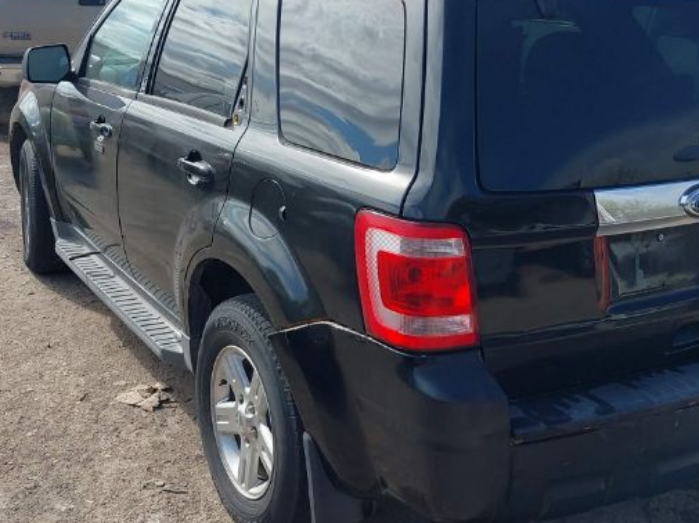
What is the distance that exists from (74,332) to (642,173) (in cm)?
329

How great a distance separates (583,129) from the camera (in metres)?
2.58

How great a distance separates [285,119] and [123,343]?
2.29 metres

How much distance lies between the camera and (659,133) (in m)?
2.68

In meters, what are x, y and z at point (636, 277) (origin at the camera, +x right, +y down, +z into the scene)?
(0.79, 0.04, 2.68)

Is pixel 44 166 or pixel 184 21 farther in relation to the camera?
pixel 44 166

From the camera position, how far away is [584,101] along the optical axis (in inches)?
102

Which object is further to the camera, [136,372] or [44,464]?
[136,372]

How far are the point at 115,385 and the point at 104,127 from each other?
1166 mm

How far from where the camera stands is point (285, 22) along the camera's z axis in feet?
10.2

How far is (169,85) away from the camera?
12.5 feet

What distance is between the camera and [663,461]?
8.91 feet

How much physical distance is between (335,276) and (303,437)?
0.56 m

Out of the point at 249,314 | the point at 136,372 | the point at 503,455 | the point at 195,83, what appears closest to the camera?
the point at 503,455

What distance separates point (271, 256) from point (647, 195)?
107 cm

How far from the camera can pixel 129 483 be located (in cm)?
367

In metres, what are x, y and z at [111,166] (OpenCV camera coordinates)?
(-1.03, -0.41, 4.19)

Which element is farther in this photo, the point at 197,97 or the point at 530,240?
the point at 197,97

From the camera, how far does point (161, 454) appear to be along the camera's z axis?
12.7ft

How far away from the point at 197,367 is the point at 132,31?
5.59 ft

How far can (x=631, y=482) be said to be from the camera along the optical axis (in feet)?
8.81

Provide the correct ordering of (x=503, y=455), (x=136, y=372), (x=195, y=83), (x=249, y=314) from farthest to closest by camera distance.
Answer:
(x=136, y=372) > (x=195, y=83) > (x=249, y=314) > (x=503, y=455)

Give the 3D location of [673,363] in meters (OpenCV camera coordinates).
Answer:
(0.94, 0.30, 2.86)
